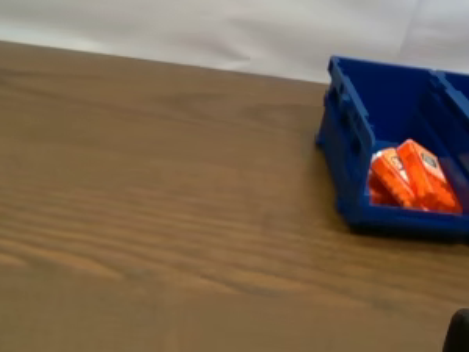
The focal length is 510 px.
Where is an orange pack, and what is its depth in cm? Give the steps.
Location: (430, 186)
Edges: (407, 139), (443, 212)
Size in the image = √((443 − 407)² + (212 − 139)²) = 81 px
Actual size ≈ 6.2 cm
Distance from the camera = focal length × actual size ÷ size in the image = 510 × 6.2 ÷ 81 = 39.0 cm
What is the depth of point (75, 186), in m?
0.395
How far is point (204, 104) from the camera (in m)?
0.536
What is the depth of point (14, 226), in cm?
35.1
